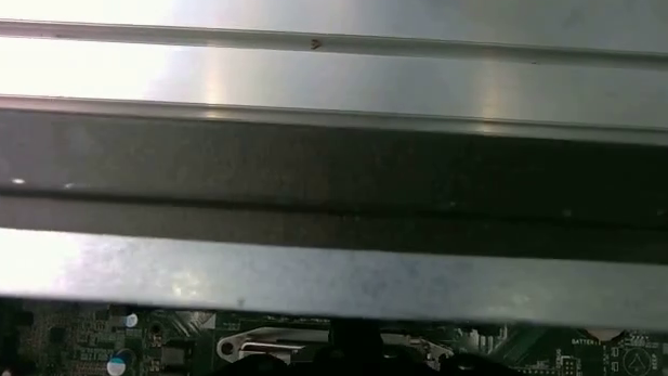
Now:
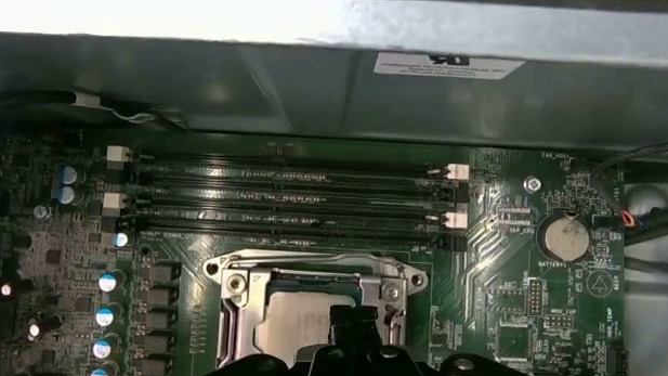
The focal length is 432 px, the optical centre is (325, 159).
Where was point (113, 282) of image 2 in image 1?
[122, 366]
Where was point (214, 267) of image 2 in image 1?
[229, 346]
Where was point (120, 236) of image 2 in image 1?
[130, 317]
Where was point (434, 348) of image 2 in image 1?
out of view
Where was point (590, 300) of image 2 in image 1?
out of view
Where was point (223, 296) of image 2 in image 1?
out of view
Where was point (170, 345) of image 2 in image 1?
out of view
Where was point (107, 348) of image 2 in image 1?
out of view
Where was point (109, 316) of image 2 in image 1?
out of view
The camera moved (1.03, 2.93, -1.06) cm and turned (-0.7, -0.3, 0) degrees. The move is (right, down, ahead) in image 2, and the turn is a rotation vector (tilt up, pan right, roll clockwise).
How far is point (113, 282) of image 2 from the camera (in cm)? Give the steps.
Match in image 1: (122, 366)
Lens distortion: small
With the camera's turn undone = (122, 366) rotated by (0.7, 0.3, 0) degrees = (126, 359)
Disparity in y = 359 - 282 = 77 px
Pixels from centre = 359 - 159 = 200 px
Depth = (focal length * move down - pixels from centre * move ahead) / disparity = (432 * 2.93 - 200 * (-1.06)) / 77 = (1265.76 - (-212)) / 77 = 1477.76 / 77 = 19.2 cm
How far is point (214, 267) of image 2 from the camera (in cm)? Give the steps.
Match in image 1: (229, 346)
Lens distortion: small
With the camera's turn undone = (229, 346) rotated by (0.7, 0.3, 0) degrees = (232, 340)
Disparity in y = 340 - 267 = 73 px
Pixels from centre = 340 - 159 = 181 px
Depth = (focal length * move down - pixels from centre * move ahead) / disparity = (432 * 2.93 - 181 * (-1.06)) / 73 = (1265.76 - (-191.86)) / 73 = 1457.62 / 73 = 20.0 cm
